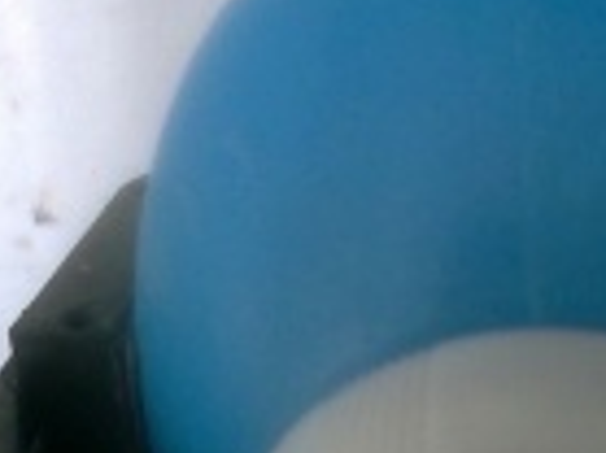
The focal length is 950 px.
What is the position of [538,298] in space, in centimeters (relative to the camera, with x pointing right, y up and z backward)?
(1.7, -0.5, -6.5)

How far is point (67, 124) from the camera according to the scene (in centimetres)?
31.6

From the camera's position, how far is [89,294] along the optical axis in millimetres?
83

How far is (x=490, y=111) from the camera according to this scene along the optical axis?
0.067 meters

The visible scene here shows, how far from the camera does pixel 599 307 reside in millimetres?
65

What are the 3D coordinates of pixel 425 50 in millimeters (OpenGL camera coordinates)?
(9, 13, -69)

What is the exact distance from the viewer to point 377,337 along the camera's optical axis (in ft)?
0.220

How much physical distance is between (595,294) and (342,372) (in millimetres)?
19

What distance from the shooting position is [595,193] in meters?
0.065

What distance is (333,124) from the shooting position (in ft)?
0.230

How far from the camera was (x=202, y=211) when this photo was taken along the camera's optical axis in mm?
75

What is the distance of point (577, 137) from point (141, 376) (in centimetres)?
4.0

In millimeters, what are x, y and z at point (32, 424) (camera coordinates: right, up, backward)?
(-21, -16, -79)

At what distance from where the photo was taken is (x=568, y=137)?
0.066m
